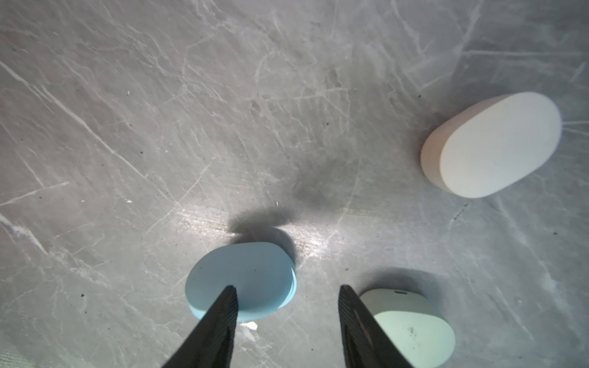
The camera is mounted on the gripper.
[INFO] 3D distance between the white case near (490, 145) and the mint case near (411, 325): 11 cm.
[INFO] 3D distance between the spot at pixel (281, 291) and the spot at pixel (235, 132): 9 cm.
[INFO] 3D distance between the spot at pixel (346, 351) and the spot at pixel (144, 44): 19 cm.
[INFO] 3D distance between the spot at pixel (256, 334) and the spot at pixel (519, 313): 19 cm.
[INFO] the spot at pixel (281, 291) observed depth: 11 cm.
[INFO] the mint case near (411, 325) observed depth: 13 cm.
